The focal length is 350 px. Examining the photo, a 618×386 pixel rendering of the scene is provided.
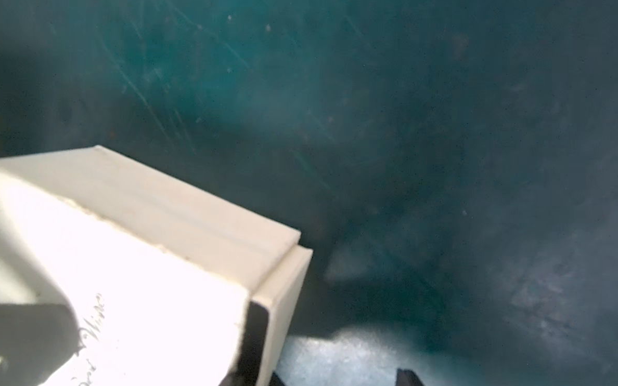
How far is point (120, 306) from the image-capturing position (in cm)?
8.7

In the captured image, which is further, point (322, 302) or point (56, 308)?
point (322, 302)

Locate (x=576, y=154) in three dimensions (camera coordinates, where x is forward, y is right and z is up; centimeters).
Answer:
(8.9, 6.7, 0.9)

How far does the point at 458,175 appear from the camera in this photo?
9.7cm

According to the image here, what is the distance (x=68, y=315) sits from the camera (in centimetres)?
9.0

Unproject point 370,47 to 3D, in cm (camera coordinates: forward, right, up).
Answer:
(9.6, 1.7, 3.7)

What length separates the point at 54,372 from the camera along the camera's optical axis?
92 mm

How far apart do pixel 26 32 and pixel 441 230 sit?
0.15 m

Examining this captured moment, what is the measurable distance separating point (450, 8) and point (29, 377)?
13.7 centimetres

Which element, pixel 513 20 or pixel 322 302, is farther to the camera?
pixel 322 302

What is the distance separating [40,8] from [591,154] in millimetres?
173

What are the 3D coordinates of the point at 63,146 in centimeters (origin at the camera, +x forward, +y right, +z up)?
(12.7, -9.0, 1.6)

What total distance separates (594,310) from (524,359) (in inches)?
0.88

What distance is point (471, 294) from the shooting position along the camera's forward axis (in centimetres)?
10.2

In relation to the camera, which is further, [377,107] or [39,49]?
[39,49]

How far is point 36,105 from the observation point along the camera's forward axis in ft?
0.41

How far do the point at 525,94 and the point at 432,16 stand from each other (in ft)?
0.10

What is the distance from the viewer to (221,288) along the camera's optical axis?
80 millimetres

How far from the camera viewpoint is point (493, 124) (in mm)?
93

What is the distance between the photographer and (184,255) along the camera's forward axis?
83 millimetres

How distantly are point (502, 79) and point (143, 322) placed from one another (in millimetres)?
107
